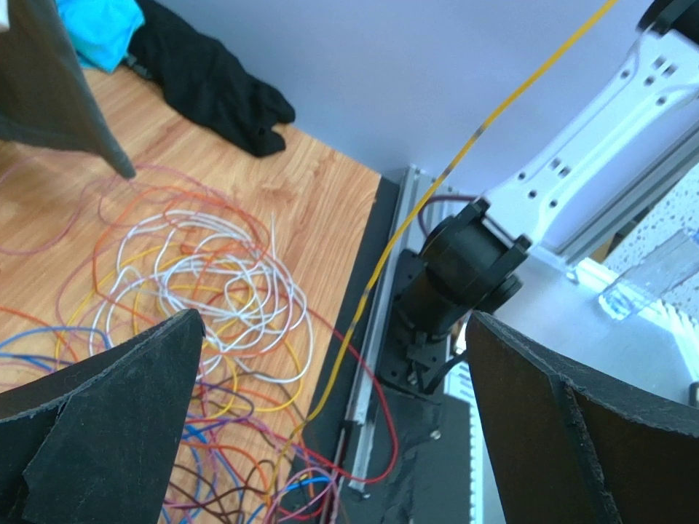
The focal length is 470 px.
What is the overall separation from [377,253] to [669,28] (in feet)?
1.112

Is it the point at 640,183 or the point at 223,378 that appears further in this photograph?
the point at 640,183

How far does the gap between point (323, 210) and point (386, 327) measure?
0.575 ft

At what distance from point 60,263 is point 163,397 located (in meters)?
0.316

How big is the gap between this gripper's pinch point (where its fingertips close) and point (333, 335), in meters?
0.308

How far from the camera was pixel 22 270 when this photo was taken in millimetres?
350

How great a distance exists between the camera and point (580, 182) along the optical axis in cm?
38.7

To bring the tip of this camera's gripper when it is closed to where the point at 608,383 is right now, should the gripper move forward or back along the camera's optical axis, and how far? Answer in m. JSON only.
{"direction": "back", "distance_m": 0.057}

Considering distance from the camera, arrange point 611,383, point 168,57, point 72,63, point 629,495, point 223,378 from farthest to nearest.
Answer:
point 168,57
point 223,378
point 72,63
point 611,383
point 629,495

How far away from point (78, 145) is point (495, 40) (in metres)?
0.498

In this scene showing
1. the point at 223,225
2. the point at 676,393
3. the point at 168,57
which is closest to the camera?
the point at 223,225

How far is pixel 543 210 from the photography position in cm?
39.1

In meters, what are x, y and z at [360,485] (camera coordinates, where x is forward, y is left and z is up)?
(0.361, -0.008, -0.172)

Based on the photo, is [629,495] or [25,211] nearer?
[629,495]

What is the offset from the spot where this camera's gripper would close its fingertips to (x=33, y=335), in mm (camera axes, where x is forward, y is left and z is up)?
(174, 217, -32)

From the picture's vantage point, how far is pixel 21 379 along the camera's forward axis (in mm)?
301

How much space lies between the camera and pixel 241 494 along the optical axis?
0.318 meters

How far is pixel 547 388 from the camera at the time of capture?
94mm

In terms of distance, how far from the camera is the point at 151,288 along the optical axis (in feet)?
1.284

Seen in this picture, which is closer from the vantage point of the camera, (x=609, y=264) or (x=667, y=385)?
(x=667, y=385)

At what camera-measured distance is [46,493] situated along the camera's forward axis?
0.069 m

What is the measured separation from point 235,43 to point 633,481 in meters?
0.720

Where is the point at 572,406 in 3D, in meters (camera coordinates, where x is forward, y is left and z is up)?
(0.085, -0.040, -0.026)

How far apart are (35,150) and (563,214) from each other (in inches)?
27.12

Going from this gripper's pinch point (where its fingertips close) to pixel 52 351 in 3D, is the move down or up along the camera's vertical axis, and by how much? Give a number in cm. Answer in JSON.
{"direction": "down", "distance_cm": 4.3}

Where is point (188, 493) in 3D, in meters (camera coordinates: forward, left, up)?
(0.303, 0.106, -0.152)

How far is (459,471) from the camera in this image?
0.407 metres
